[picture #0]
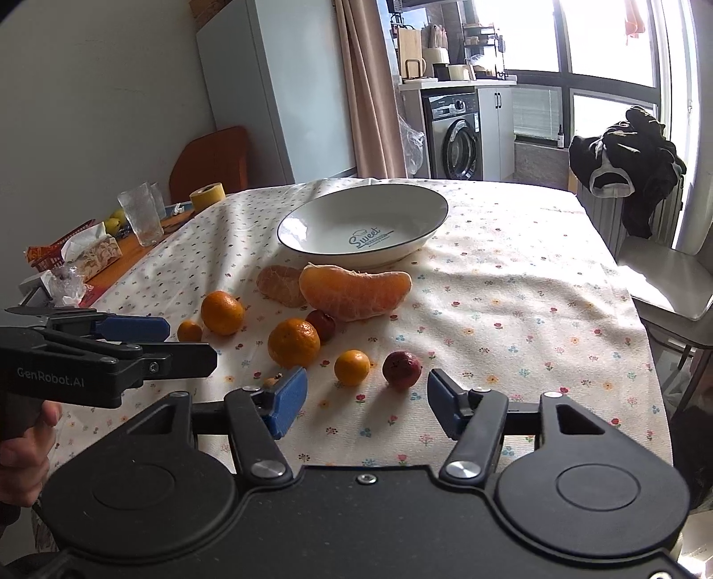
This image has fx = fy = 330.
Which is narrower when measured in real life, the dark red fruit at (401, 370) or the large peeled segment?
the dark red fruit
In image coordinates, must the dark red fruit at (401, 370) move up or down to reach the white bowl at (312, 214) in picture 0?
up
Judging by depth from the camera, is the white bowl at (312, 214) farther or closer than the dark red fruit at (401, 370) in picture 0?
farther
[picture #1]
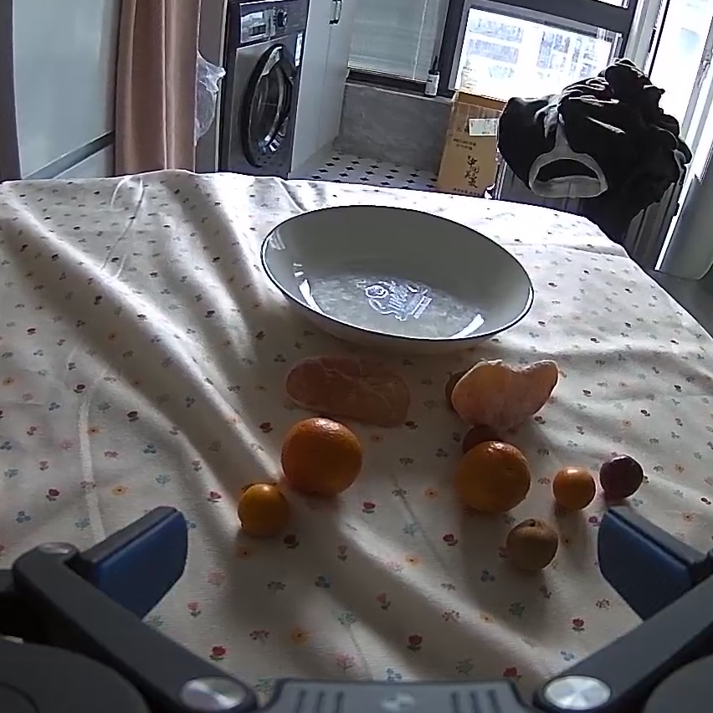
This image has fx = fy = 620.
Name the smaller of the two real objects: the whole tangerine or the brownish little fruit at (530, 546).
the brownish little fruit
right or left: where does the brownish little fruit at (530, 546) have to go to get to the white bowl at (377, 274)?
left
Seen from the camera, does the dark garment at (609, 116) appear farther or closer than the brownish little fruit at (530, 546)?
farther
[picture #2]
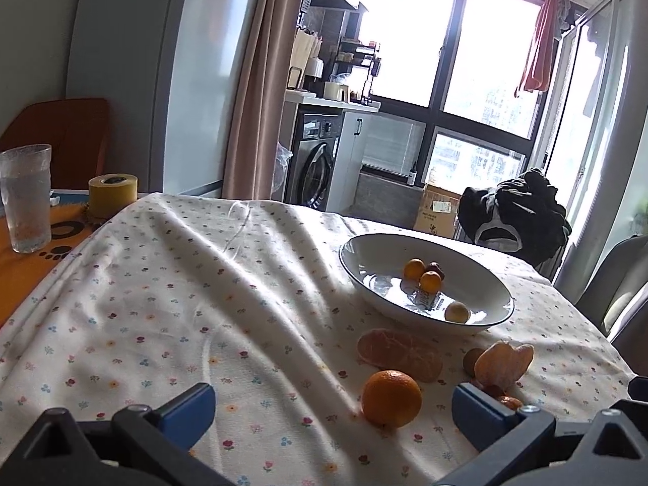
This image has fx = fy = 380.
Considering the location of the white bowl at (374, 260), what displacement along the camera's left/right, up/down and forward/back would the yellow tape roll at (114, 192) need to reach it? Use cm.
37.0cm right, 10.7cm down, 0.5cm back
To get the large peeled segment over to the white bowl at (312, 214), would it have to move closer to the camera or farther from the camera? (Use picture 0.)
farther
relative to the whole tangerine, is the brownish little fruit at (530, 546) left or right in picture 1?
right
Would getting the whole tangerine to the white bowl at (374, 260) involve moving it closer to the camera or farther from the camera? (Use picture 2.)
farther
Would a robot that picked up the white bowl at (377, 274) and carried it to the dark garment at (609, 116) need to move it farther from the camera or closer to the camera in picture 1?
farther
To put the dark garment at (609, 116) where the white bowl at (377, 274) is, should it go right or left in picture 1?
left
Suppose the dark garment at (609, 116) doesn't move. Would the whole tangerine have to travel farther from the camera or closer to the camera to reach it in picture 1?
farther
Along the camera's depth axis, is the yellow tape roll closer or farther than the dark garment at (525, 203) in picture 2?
closer
